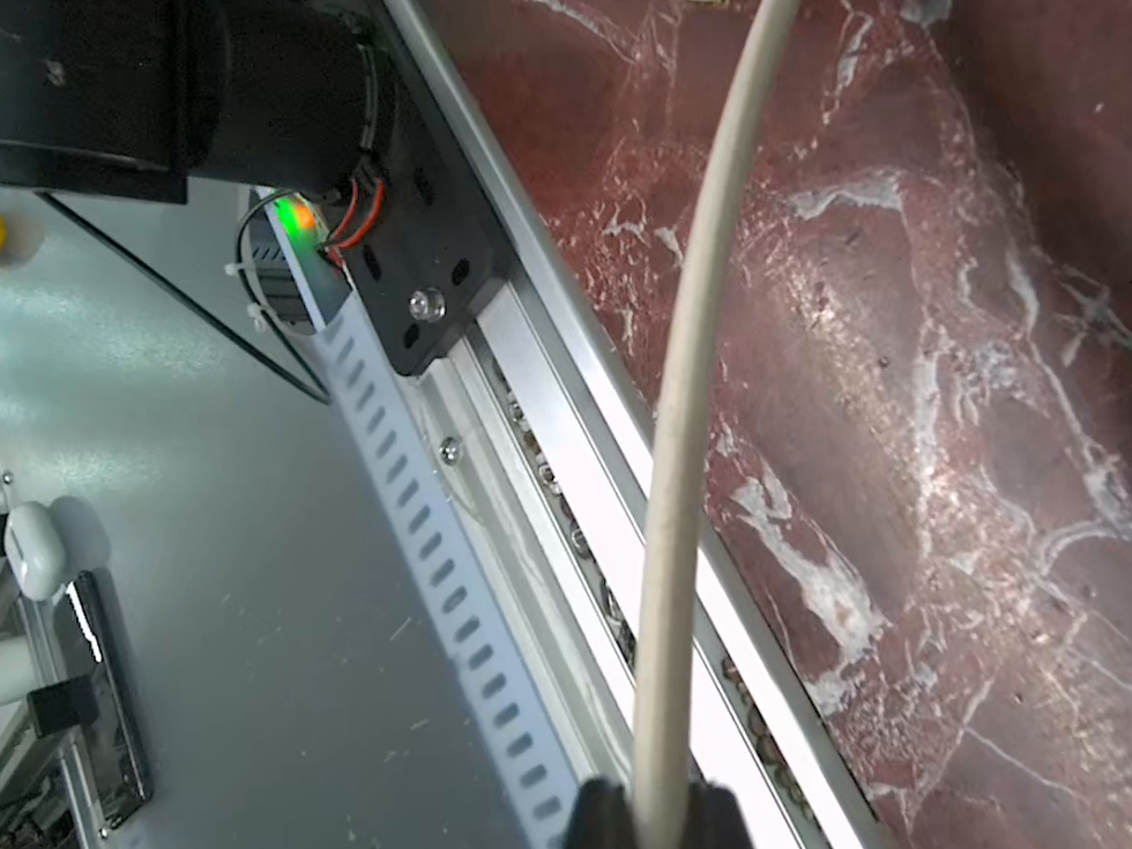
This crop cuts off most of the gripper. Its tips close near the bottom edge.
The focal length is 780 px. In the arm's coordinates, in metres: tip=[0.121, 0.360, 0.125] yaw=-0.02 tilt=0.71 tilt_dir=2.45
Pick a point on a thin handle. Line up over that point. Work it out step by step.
Thin handle: pixel (709, 304)
Spot straight below the gripper: (942, 584)
Error right in the image ≈ -0.007 m
Error up in the image ≈ 0.061 m
Image right, in the arm's axes = (cos(yaw), sin(yaw)) = (cos(-0.02), sin(-0.02)) = (1.000, -0.020)
Image up, in the arm's axes = (-sin(yaw), cos(yaw)) = (0.020, 1.000)
Move = error right · image right + error up · image up = -0.007 · (1.000, -0.020) + 0.061 · (0.020, 1.000) = (-0.006, 0.061) m
New position = tip + move = (0.121, 0.360) + (-0.006, 0.061) = (0.115, 0.421) m
Length of the move = √((-0.006)² + 0.061²) = 0.061 m
Lined up to begin with (within 0.02 m)? 0.061 ≥ 0.02, so no
